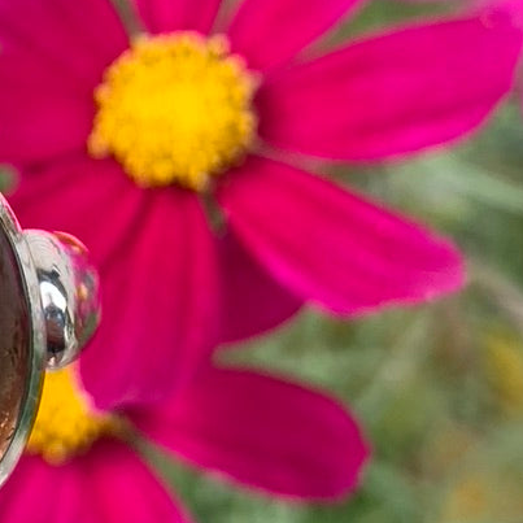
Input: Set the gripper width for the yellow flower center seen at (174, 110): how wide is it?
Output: That'd be about 0.6 inches.
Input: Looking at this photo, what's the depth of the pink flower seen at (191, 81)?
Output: Around 7.3 inches.
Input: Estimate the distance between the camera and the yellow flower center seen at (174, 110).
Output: The yellow flower center seen at (174, 110) sits about 7.2 inches away.
